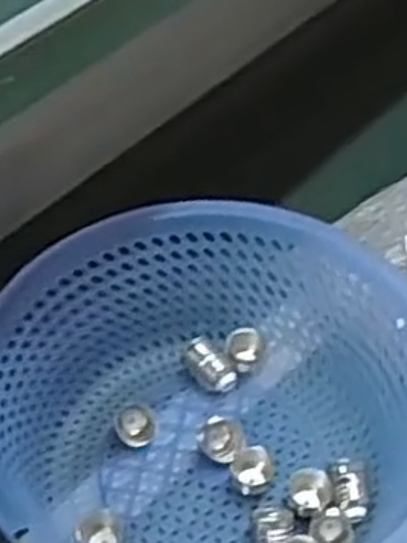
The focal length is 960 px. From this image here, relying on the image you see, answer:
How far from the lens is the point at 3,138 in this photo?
0.76 metres

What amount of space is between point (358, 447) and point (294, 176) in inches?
20.25

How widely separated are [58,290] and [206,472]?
5.82 inches

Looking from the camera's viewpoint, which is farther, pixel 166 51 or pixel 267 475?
pixel 166 51

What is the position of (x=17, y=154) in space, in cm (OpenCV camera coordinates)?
(-14.3, -8.8, 76.1)

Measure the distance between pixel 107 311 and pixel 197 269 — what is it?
66 millimetres

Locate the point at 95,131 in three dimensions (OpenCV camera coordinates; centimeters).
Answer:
(-8.9, -11.3, 81.3)

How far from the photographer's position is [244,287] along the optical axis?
649 mm

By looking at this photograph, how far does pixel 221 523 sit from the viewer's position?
22.81 inches

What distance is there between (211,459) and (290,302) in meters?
0.12

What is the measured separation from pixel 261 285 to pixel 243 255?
0.082 feet

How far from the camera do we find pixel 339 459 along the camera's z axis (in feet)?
2.00

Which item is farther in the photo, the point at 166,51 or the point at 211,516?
the point at 166,51

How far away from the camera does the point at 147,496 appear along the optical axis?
59.6cm

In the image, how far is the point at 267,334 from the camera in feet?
2.17

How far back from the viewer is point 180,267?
64.0cm

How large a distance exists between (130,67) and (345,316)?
328 millimetres

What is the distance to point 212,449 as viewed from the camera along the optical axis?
0.61 m

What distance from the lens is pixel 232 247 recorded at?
0.63m

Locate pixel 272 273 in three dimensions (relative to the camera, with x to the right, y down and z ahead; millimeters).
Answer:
(45, 2, 638)
